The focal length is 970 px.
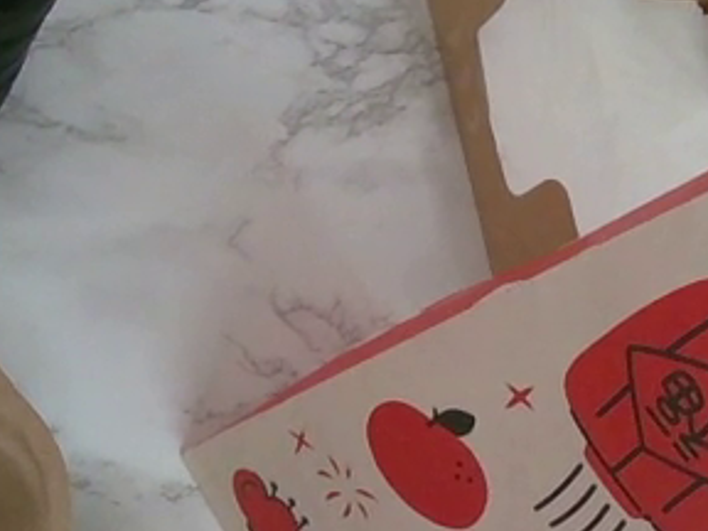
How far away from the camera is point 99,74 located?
0.365 m

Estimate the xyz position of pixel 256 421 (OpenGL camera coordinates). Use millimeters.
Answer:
(-29, -47, -291)

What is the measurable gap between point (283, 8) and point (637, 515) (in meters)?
0.294

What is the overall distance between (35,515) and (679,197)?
171mm

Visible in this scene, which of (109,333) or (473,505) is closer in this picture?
(473,505)

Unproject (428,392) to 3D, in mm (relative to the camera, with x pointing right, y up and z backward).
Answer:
(18, -31, -234)

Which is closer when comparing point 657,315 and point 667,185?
point 657,315

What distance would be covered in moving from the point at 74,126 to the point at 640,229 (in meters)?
0.232

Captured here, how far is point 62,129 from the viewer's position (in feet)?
1.148

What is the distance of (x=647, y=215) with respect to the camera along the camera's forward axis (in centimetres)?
17.9

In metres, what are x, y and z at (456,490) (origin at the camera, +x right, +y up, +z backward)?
(0.025, -0.056, -0.235)

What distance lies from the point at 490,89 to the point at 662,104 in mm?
131

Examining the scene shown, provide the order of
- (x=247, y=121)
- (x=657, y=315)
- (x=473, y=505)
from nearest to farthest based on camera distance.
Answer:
(x=657, y=315) → (x=473, y=505) → (x=247, y=121)

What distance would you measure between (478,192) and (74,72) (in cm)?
17.6

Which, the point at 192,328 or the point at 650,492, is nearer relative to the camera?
the point at 650,492

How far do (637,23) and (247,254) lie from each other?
28.5cm

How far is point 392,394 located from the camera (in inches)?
9.63

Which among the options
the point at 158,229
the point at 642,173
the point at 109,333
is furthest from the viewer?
the point at 642,173

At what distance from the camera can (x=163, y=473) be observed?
0.322 meters

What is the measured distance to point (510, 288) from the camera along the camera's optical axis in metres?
0.208

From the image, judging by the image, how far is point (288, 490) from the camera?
0.289 metres

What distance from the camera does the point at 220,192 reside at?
0.374 metres

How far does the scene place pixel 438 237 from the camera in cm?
42.6
